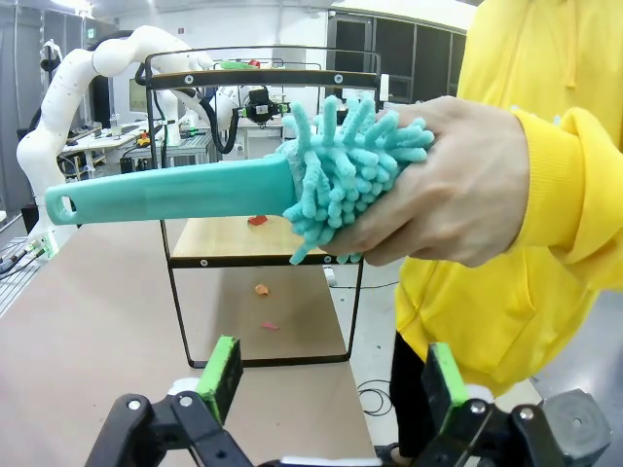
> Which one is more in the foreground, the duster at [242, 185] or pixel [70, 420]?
The duster at [242, 185]
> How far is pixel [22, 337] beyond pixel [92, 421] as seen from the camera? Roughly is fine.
15 cm
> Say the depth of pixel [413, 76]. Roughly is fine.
343 cm
